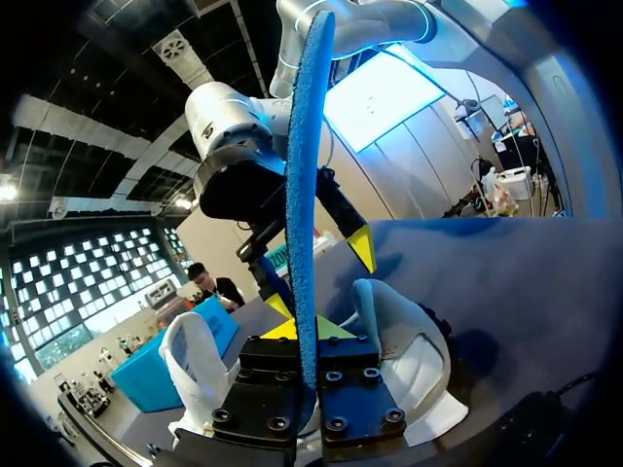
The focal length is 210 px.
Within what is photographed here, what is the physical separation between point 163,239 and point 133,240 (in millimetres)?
1657

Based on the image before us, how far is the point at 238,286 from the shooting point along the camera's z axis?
2.389 metres

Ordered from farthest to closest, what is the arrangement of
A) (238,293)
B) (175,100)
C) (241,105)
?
(175,100)
(238,293)
(241,105)

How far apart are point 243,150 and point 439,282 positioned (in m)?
0.277

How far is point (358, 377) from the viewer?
0.063m

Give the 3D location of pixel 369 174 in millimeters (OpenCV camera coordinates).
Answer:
(609, -651, 1967)

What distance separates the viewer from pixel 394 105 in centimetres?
138.4

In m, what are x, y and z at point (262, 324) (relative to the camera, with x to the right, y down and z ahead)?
(-0.132, 0.239, 0.528)

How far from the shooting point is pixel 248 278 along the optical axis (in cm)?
236.6

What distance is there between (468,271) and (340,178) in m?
1.905

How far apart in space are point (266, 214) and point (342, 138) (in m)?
1.972

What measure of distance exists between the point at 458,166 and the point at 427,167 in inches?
19.68

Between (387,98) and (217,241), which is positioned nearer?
(387,98)

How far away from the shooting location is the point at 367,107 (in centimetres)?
149.0

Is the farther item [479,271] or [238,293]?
[238,293]

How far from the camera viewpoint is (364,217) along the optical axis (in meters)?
2.035

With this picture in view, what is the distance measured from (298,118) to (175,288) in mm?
3965

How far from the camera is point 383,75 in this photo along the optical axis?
1.276m

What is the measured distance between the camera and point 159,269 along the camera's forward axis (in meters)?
6.103

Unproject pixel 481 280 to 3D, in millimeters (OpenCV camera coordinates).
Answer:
(199, 49, 173)

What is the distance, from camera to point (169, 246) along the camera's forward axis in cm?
625.7

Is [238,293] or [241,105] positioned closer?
[241,105]

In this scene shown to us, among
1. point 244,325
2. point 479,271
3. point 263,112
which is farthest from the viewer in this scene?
point 244,325
